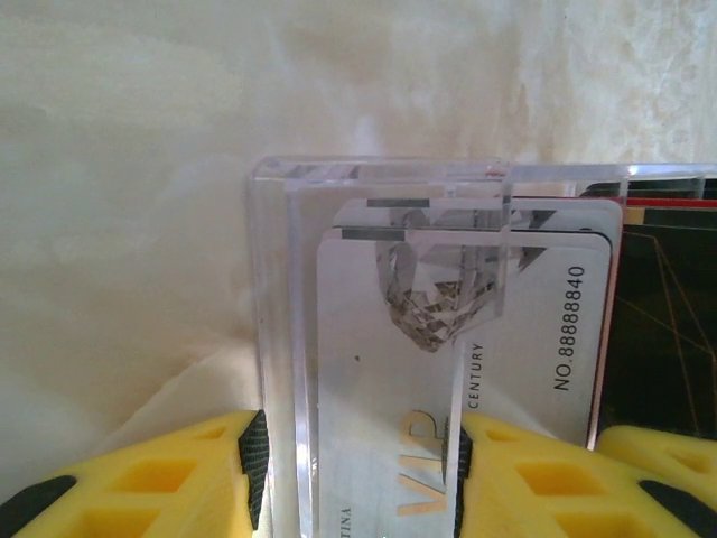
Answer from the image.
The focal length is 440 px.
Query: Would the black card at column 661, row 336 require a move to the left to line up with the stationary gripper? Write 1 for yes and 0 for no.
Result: 1
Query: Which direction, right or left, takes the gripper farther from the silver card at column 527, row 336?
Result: left
